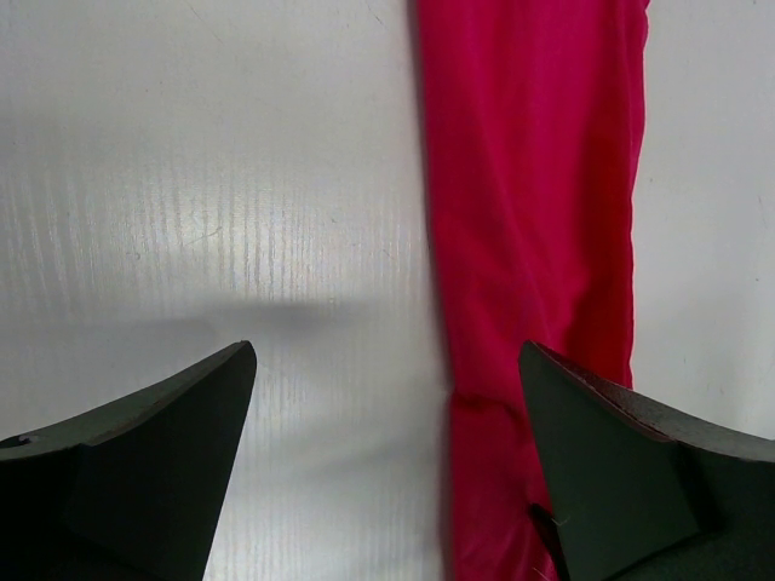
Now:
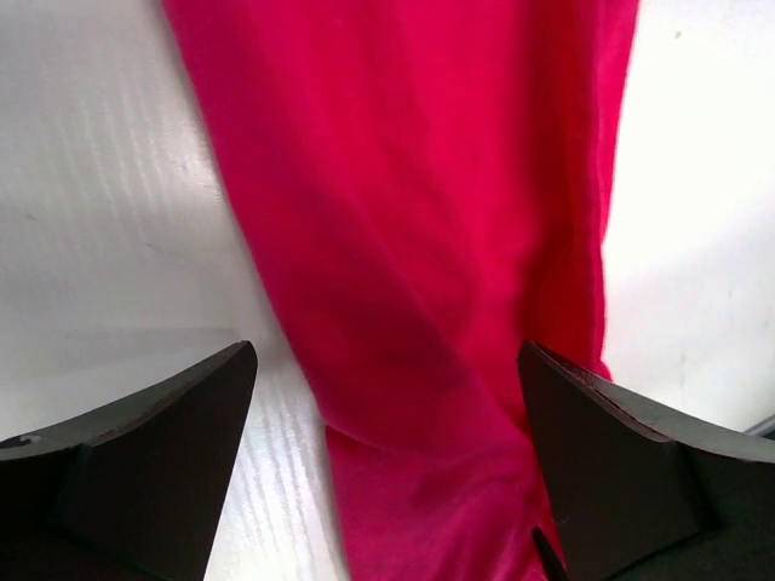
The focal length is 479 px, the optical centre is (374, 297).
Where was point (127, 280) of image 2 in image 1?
[368, 268]
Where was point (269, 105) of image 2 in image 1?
[481, 174]
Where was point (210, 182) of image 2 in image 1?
[421, 216]
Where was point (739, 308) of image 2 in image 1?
[690, 372]
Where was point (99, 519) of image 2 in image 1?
on the gripper
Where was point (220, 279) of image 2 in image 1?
[414, 279]
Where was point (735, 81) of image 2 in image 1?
[681, 213]
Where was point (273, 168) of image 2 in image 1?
[471, 210]
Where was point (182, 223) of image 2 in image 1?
[403, 238]
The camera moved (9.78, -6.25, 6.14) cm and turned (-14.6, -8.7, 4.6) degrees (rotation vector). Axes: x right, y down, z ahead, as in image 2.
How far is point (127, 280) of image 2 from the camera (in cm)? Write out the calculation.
Same point in image 1: (368, 268)
Lens distortion: small
With the camera's turn undone = (368, 268) rotated by (14.6, 8.7, -4.6) degrees = (435, 137)
Shift in x = 435 - 127 = 308 px
Pixels from centre = 435 - 374 = 61 px
Depth = (focal length * move right - pixels from centre * move ahead) / shift = (479 * 9.78 - 61 * 6.14) / 308 = (4684.62 - 374.54) / 308 = 4310.08 / 308 = 14.0 cm
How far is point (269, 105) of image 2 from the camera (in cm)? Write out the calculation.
Same point in image 1: (481, 174)
Lens distortion: small
With the camera's turn undone = (481, 174) rotated by (14.6, 8.7, -4.6) degrees = (561, 8)
Shift in x = 561 - 269 = 292 px
Pixels from centre = 561 - 374 = 187 px
Depth = (focal length * move right - pixels from centre * move ahead) / shift = (479 * 9.78 - 187 * 6.14) / 292 = (4684.62 - 1148.18) / 292 = 3536.44 / 292 = 12.1 cm
